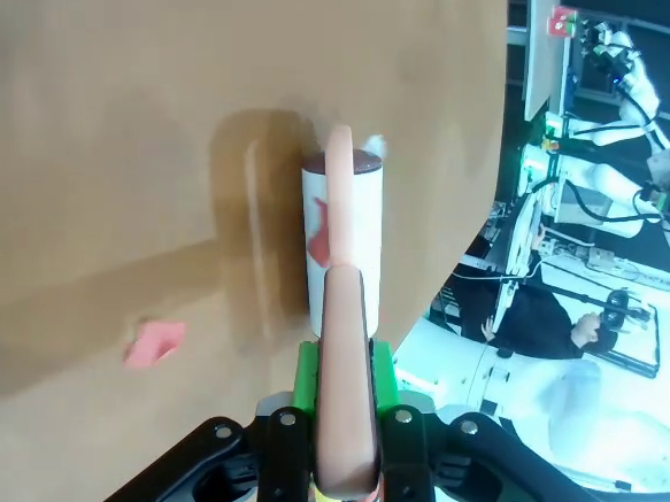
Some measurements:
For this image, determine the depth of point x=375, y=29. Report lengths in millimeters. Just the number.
241
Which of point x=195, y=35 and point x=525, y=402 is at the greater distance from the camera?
point x=525, y=402
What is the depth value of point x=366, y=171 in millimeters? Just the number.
181
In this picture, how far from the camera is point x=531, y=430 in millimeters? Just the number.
549
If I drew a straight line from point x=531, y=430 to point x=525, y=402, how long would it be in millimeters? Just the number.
47
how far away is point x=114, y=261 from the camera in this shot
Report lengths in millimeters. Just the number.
135
